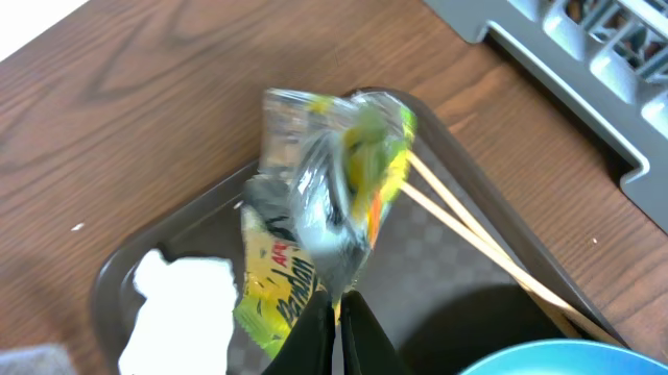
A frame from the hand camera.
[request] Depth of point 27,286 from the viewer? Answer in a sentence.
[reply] From the lens, point 27,286 is about 273 mm away.
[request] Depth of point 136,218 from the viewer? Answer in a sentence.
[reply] From the lens, point 136,218 is about 279 mm away.
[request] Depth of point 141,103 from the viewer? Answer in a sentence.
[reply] From the lens, point 141,103 is about 307 mm away.
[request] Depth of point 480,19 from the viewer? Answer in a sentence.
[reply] From the lens, point 480,19 is about 261 mm away.
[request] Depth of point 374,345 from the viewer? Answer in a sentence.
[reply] From the lens, point 374,345 is about 63 mm away.
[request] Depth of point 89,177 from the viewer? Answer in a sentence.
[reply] From the lens, point 89,177 is about 293 mm away.
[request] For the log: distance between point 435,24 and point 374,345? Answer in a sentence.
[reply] As the crow flies, point 435,24 to point 374,345 is 301 mm.
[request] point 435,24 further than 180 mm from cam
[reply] yes
